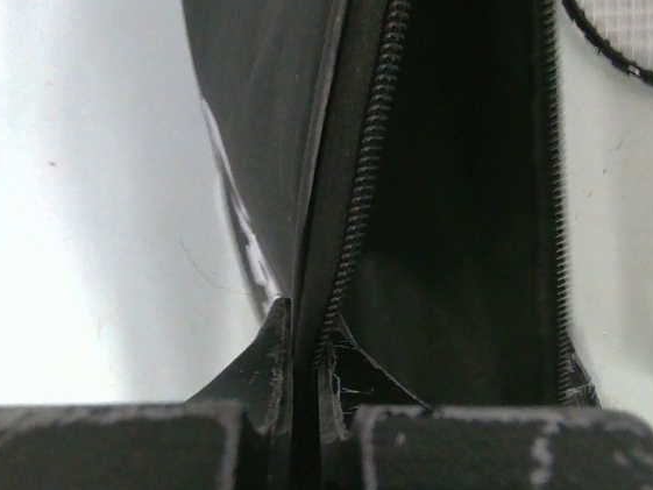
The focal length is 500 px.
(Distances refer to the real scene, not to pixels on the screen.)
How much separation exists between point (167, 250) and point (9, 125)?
0.409 feet

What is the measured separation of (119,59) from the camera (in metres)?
0.299

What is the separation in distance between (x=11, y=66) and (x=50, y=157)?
60 mm

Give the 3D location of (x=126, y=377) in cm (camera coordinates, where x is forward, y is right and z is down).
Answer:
(30.9, -12.5, 8.3)

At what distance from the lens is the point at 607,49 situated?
0.941ft

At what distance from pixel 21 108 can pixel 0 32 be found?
48 millimetres

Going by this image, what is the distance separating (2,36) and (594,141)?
1.175ft

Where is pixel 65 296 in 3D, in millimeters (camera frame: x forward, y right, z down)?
(307, -163, 32)

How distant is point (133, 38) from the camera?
298 millimetres

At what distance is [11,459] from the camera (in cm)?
3.2

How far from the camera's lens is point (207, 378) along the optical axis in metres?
0.307

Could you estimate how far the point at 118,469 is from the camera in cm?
3.2

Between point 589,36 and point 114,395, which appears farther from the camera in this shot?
point 114,395

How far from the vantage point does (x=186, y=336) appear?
305 mm

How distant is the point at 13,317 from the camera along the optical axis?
0.310 meters
